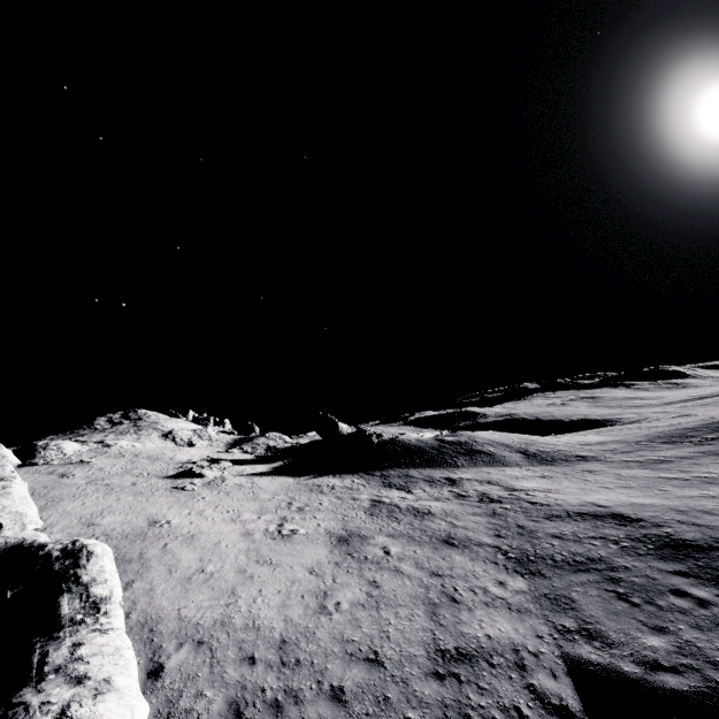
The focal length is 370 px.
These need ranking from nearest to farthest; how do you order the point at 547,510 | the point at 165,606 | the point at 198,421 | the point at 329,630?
the point at 329,630
the point at 165,606
the point at 547,510
the point at 198,421

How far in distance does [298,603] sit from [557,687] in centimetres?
651

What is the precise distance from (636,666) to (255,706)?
23.9ft

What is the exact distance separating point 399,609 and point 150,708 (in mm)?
5813

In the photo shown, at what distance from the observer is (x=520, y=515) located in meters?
16.5

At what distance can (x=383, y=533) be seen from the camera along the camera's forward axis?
51.3 feet

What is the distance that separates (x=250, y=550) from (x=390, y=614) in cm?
677

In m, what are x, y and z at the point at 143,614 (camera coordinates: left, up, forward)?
(5.90, -7.01, 9.96)

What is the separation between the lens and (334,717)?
675cm

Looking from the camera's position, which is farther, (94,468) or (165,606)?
(94,468)

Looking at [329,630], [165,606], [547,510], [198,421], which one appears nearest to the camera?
[329,630]

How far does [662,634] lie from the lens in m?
7.63

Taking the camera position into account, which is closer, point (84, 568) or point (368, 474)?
point (84, 568)

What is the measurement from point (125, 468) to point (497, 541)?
2618 cm

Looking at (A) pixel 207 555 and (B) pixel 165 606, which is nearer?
(B) pixel 165 606

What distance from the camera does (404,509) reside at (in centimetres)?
1951

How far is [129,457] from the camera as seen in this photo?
102 feet

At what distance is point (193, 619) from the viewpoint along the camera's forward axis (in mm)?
9714

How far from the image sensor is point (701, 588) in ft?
29.0

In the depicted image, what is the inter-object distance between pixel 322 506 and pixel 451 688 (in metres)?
14.0

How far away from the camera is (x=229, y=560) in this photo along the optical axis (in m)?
13.2

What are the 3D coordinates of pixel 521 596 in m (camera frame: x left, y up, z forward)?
(-4.40, -6.48, 9.97)

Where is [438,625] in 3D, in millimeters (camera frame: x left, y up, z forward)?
(-1937, -6541, 8968)
